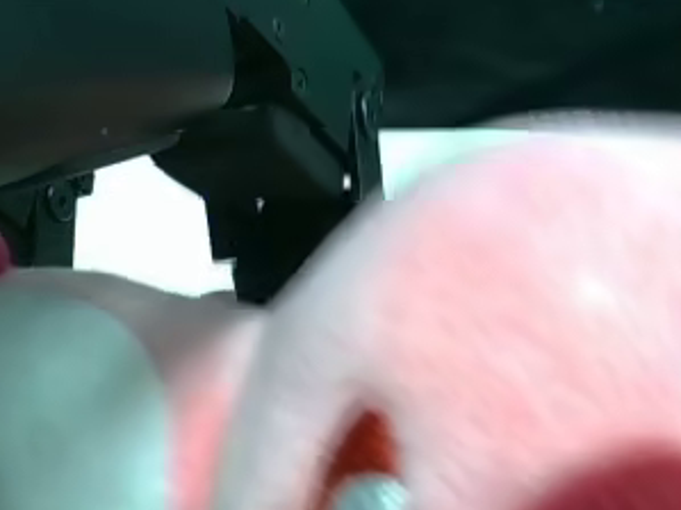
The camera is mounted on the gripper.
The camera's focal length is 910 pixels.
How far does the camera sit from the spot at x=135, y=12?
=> about 7.8 cm
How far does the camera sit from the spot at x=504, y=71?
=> about 73.6 cm
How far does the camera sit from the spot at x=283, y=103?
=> about 11.2 cm
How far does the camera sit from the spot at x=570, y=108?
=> about 74.4 cm
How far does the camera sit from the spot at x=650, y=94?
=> about 73.6 cm
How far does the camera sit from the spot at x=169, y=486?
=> about 7.9 cm
